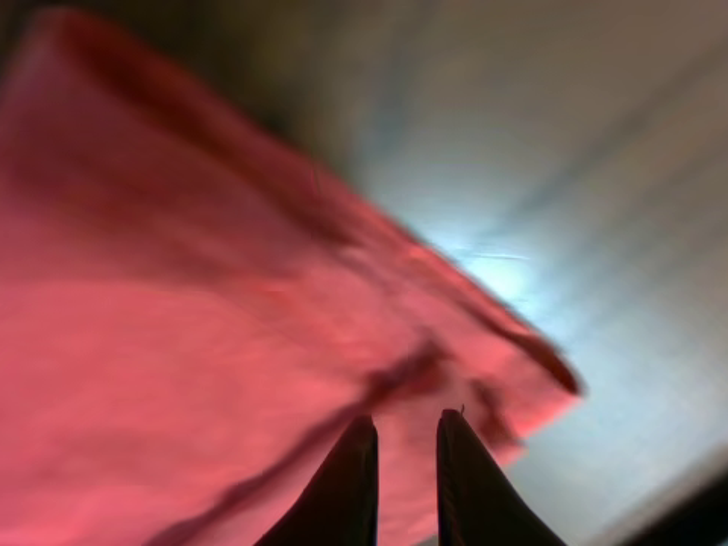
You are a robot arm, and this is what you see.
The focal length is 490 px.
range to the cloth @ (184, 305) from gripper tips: 70 mm
